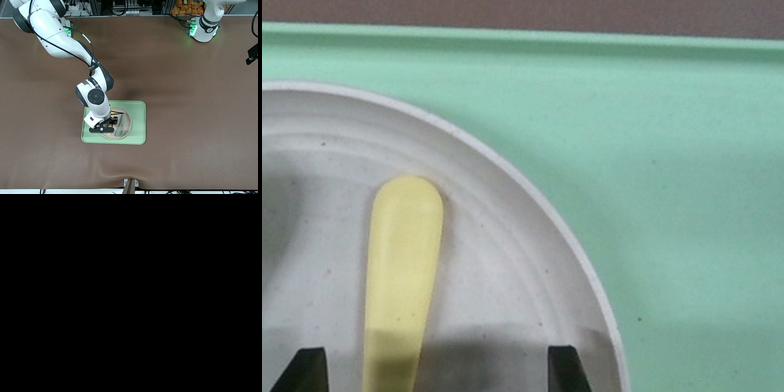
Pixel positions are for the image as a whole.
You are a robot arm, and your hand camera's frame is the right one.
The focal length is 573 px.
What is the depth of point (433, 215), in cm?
18.0
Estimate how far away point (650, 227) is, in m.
0.19
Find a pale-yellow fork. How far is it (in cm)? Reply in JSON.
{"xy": [402, 279], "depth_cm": 17.9}
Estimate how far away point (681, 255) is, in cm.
19.1
